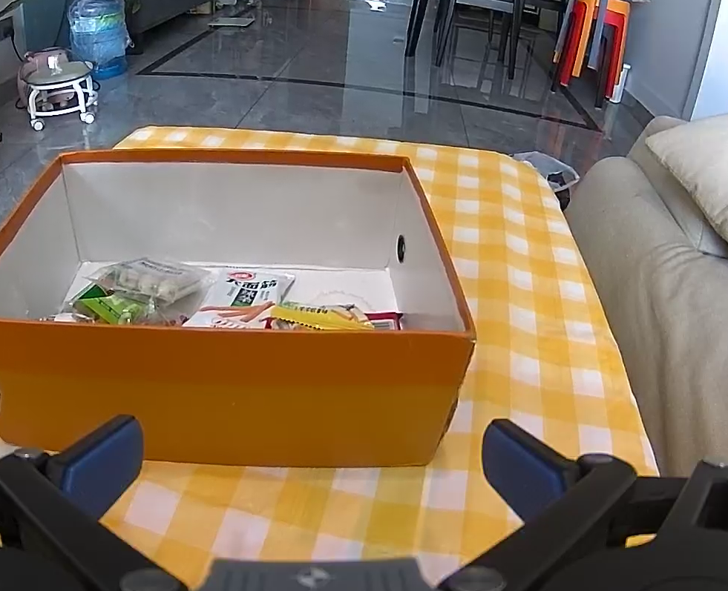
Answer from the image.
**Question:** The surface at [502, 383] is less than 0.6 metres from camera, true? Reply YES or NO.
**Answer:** YES

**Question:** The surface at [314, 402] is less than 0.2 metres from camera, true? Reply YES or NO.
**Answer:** NO

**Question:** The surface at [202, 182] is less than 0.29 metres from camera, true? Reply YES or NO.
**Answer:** NO

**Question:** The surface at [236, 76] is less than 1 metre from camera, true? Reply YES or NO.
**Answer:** NO

